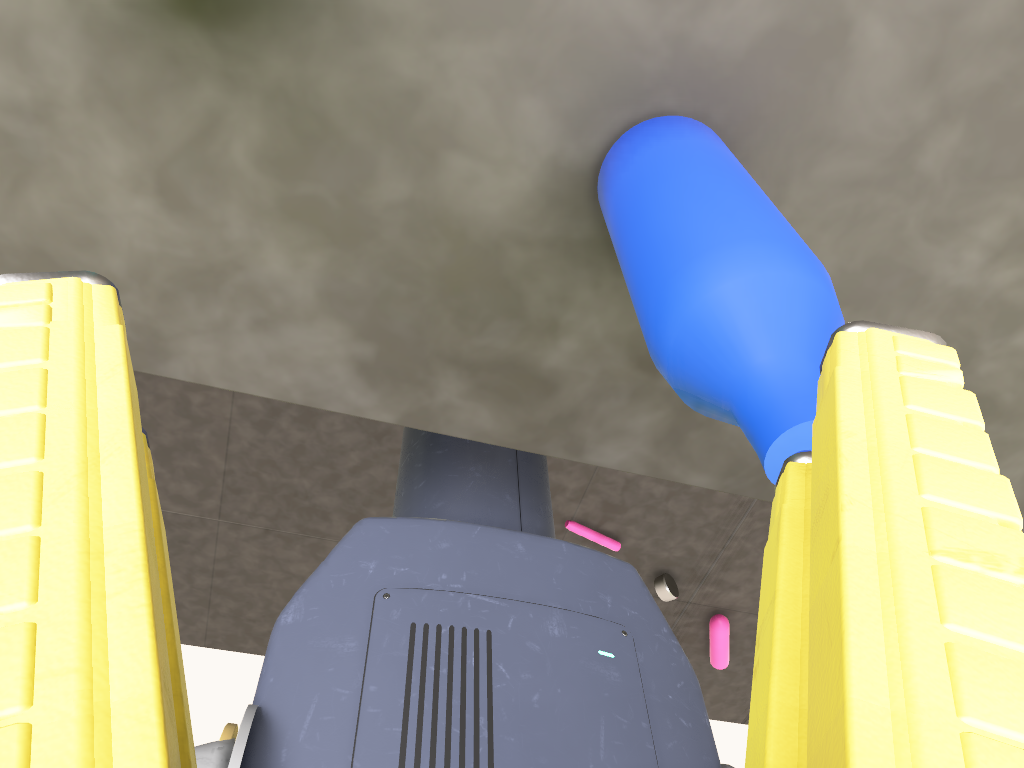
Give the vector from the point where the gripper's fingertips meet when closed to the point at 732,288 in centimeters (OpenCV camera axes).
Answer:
(7.8, -3.4, 10.7)

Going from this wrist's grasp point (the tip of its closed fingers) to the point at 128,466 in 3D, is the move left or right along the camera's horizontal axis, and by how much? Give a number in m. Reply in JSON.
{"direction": "left", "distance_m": 0.039}

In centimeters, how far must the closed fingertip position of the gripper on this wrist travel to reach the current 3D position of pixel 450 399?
34.3

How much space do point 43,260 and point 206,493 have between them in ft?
5.466

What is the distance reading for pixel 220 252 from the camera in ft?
1.394

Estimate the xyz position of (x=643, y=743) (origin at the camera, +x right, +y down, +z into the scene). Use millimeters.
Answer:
(80, 218, 468)

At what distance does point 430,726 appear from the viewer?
0.432 metres

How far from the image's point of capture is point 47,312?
113 mm

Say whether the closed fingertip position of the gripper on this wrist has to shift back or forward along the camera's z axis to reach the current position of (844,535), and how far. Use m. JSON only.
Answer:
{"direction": "back", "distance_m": 0.055}

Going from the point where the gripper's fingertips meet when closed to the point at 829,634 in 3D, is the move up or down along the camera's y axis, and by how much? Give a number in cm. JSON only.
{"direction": "down", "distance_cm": 2.5}

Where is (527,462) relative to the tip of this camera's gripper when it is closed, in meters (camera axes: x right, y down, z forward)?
(0.020, 0.070, 0.561)

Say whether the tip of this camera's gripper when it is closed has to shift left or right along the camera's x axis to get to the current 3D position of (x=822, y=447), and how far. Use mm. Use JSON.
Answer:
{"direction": "right", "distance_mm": 53}

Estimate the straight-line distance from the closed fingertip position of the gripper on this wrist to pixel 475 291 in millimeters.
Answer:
303

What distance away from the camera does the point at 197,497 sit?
1974 millimetres

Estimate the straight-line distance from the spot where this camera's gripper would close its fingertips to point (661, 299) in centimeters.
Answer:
14.6

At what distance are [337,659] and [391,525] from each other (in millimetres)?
113

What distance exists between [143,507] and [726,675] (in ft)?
8.841

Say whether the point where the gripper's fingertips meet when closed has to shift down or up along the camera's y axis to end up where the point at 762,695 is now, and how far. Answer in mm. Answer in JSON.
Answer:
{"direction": "down", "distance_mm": 43}

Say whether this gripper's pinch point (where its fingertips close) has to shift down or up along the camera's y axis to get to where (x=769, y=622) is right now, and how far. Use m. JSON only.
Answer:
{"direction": "down", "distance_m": 0.036}

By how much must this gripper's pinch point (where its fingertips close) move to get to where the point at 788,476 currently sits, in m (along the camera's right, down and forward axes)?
(0.059, 0.016, 0.004)
